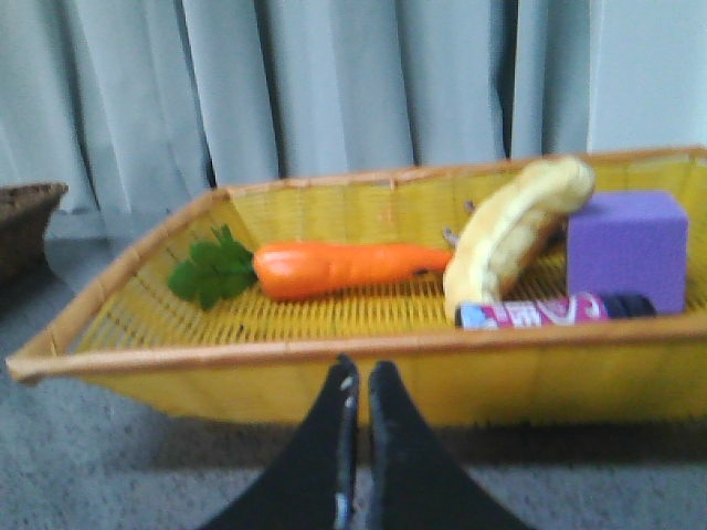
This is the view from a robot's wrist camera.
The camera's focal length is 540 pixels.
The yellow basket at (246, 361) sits 19.8 cm from the camera.
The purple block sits 30.1 cm from the camera.
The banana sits 32.2 cm from the camera.
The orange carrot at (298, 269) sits 35.7 cm from the camera.
